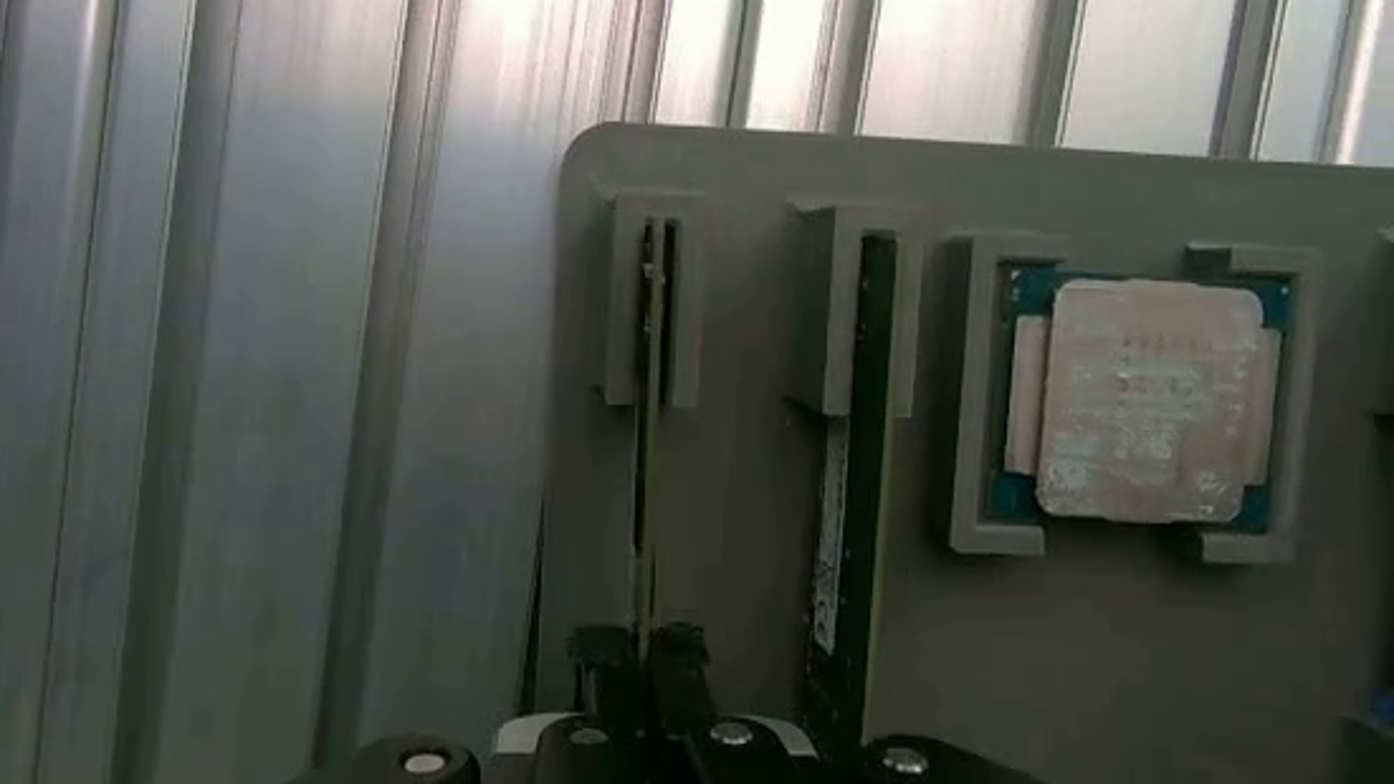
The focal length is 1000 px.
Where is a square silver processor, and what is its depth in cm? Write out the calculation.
Position in the image: (1157, 395)
Opposite edges: (1146, 521), (1166, 281)
Apparent span = √((1166 − 1146)² + (521 − 281)²) = 241 px
Actual span ≈ 4.3 cm
Depth = focal length × actual span ÷ apparent span = 1000 × 4.3 ÷ 241 = 17.8 cm
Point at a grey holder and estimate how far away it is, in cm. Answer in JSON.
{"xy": [1094, 694], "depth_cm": 19.4}
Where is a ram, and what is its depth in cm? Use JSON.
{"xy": [651, 380], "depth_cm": 16.3}
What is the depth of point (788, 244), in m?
0.187
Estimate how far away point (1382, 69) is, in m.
0.195
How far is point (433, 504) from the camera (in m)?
0.194
